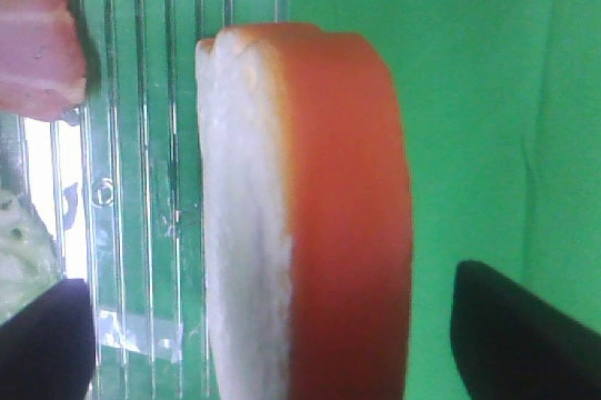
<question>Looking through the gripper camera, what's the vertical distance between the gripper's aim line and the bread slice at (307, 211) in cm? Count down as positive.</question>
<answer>-3.9</answer>
